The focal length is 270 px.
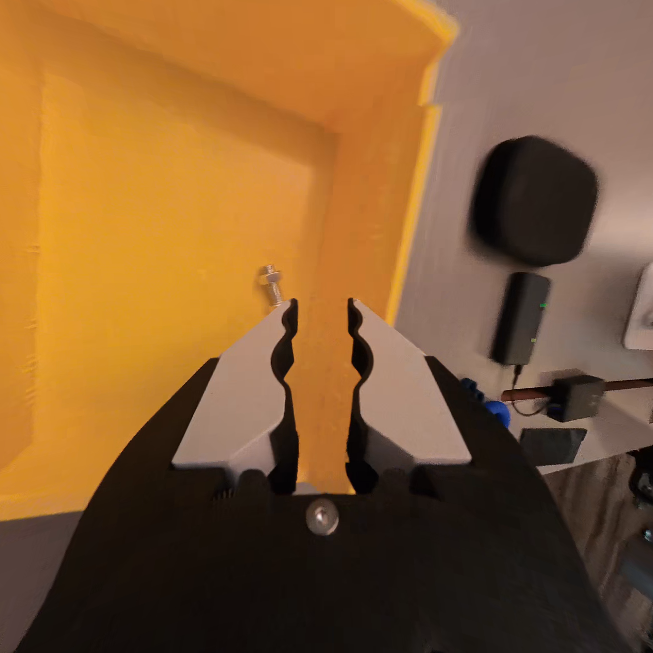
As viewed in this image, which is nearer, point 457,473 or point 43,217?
point 457,473

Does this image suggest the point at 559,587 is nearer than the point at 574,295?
Yes

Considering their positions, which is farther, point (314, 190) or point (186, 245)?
point (314, 190)

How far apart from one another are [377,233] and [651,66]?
1.955 ft

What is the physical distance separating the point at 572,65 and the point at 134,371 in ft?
1.937

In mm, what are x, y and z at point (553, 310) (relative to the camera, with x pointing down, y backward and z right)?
(-25, -433, 358)

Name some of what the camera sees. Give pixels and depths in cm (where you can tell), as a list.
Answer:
- black power pack (519,318): 37.4 cm
- blue ring (496,411)
- yellow bin (159,212): 18.9 cm

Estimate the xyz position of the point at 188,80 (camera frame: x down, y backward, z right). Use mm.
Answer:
(-162, -180, -91)

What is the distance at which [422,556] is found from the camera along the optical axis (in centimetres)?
4.5

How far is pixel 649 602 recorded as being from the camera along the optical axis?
9.358 feet

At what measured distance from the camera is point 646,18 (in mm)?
378

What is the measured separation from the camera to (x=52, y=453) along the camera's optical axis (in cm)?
18.4

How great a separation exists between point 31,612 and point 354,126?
0.441 m

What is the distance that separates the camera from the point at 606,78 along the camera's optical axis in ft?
1.219

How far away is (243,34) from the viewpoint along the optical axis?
155mm

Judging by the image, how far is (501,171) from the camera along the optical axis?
305 millimetres

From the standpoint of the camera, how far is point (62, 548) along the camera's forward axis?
0.209 meters

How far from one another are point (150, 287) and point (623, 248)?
704 mm
